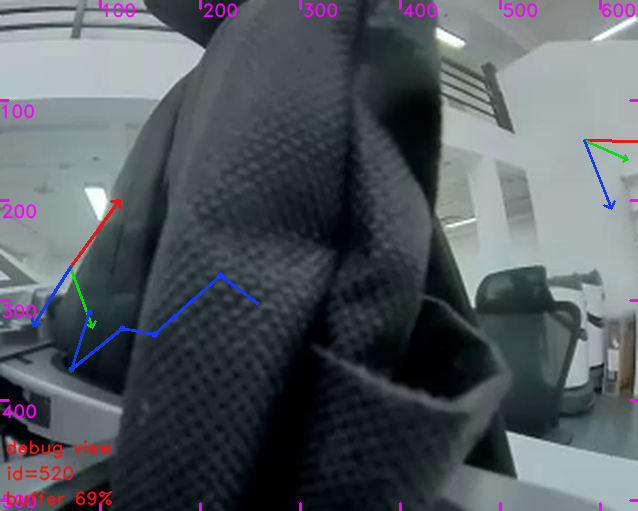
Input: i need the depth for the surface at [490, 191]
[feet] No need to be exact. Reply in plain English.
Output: I'd say 10 feet.
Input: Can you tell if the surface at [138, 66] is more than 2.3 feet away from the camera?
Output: yes
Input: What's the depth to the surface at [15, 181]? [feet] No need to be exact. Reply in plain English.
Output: It's roughly 8 feet from the lens.
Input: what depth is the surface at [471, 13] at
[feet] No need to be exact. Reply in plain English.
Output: Approximately 13 feet.
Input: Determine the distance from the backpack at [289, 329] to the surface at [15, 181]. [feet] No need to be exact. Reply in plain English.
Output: About 13 feet, straight-line.
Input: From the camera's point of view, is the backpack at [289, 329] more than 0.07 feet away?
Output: yes
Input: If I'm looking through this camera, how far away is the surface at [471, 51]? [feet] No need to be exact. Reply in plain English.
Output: The surface at [471, 51] sits about 16 feet away.
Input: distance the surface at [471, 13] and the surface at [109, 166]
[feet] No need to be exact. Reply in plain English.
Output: ~17 feet
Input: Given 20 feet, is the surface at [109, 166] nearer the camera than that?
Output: yes
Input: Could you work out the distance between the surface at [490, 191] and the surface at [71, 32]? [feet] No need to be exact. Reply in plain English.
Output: Just about 12 feet.
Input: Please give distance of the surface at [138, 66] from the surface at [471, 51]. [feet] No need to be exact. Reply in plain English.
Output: Just about 18 feet.
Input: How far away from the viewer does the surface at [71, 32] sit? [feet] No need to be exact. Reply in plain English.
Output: Depth: 5 feet.
